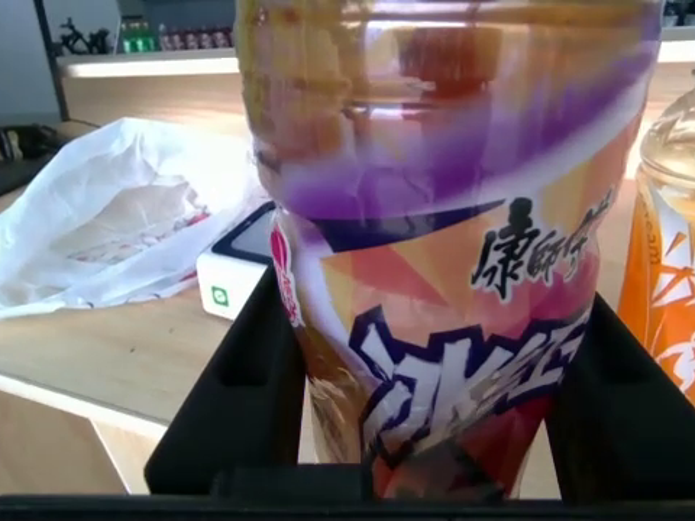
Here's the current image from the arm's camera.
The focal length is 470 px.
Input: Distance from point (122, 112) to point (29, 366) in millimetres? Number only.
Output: 653
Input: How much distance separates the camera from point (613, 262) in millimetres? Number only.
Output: 431
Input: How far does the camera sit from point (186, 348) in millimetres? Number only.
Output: 413
